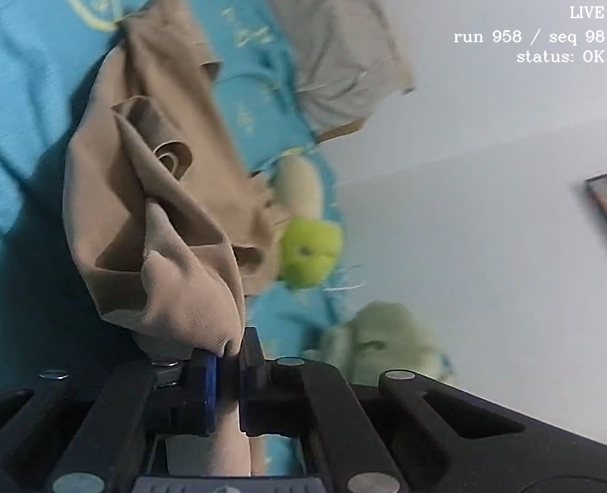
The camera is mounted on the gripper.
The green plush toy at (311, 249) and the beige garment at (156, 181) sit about 1.7 feet from each other.
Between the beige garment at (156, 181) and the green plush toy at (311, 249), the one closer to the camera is the beige garment.
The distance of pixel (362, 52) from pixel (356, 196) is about 1.9 feet.
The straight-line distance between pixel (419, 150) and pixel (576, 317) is 2.5 feet.
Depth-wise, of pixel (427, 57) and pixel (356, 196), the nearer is pixel (427, 57).
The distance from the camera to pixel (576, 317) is 3.6 feet.
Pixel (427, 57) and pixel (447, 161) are 1.3 feet apart.
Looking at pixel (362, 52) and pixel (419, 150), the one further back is pixel (419, 150).
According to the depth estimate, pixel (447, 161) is 5.4 feet from the camera.
